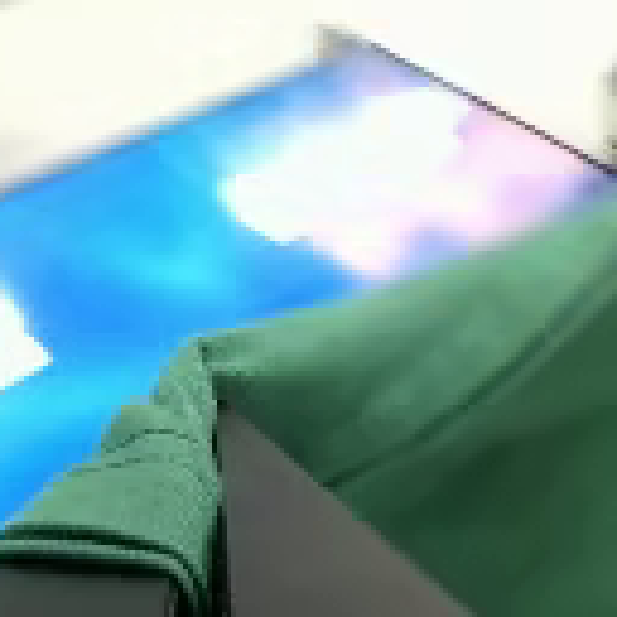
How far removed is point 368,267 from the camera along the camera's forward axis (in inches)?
45.72

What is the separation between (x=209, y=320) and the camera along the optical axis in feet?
3.524

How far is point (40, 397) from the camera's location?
975 mm

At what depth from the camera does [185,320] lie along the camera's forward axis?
107.0 centimetres

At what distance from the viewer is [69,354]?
101.9 centimetres

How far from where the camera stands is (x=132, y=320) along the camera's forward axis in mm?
1063

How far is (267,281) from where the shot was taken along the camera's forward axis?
112.5 cm

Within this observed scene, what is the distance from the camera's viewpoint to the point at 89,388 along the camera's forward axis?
0.990 meters
